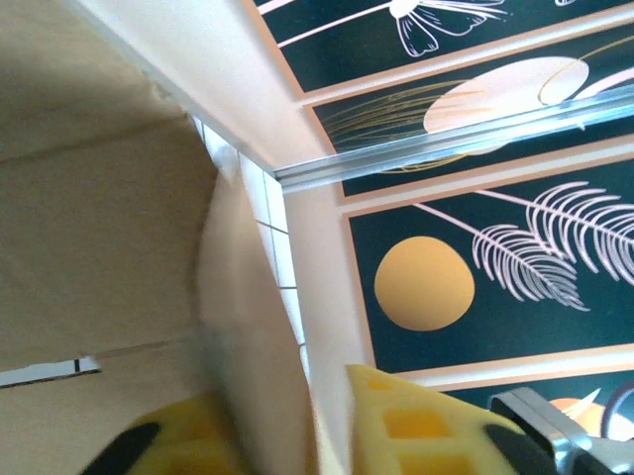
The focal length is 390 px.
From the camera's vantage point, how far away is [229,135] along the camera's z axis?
1.778 ft

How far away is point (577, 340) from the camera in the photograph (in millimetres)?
666

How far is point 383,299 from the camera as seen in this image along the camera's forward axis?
0.750 meters

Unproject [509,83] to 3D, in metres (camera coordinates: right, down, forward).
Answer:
(0.290, -0.233, 0.579)

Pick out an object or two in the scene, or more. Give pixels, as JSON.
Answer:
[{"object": "paper box", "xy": [253, 336]}]

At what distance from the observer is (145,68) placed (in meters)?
0.385

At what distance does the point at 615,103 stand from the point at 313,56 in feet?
1.876

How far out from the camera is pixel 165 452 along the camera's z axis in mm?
57

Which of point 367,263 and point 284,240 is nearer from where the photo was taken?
point 284,240

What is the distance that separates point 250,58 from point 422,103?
0.971ft

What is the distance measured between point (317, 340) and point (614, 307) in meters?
0.520

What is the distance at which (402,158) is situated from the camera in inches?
29.62

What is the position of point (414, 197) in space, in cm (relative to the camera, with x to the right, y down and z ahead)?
(19.2, -8.2, 75.8)

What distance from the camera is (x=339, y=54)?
44.5cm

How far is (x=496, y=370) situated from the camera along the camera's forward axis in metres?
0.693

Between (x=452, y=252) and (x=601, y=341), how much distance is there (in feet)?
0.929

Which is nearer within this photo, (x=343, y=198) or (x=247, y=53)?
(x=247, y=53)

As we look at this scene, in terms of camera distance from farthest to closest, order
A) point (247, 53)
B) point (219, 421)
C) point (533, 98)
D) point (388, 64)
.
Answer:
point (533, 98)
point (388, 64)
point (247, 53)
point (219, 421)
